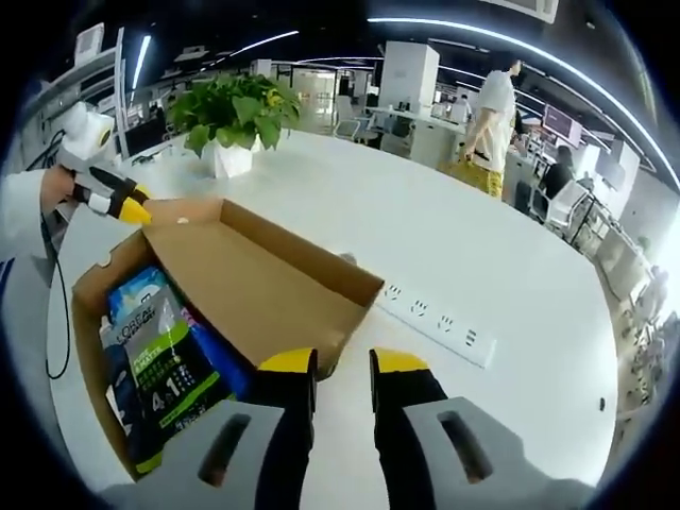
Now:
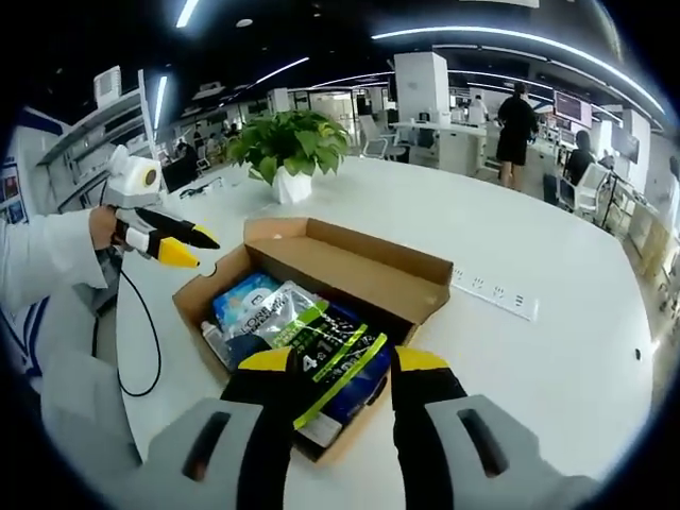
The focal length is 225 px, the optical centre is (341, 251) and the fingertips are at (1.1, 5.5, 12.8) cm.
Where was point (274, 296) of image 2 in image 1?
[148, 304]
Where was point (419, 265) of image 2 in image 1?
[341, 277]
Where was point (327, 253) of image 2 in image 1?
[236, 248]
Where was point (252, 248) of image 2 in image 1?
[145, 236]
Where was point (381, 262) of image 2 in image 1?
[298, 269]
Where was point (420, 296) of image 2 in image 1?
[331, 320]
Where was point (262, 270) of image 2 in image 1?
[157, 263]
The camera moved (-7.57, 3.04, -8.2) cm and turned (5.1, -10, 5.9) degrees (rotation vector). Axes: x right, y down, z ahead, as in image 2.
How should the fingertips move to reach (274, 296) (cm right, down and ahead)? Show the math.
Same point in image 1: (148, 304)
Lens distortion: too large to triangulate
Depth: about 27.2 cm
Right of the camera: about -8.5 cm
Down from the camera: about 5.8 cm
Offset = (right, down, depth) - fingertips = (-8.5, 5.8, 27.2) - (1.1, 5.5, 12.8) = (-9.6, 0.3, 14.4) cm
Between the fingers? no
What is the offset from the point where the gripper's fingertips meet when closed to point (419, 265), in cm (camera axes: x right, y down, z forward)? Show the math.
Same point in image 1: (341, 277)
Lens distortion: too large to triangulate
Depth: about 34.0 cm
Right of the camera: about 12.3 cm
Down from the camera: about 2.2 cm
Offset = (right, down, depth) - fingertips = (12.3, 2.2, 34.0) - (1.1, 5.5, 12.8) = (11.2, -3.3, 21.2) cm
Between the fingers? no
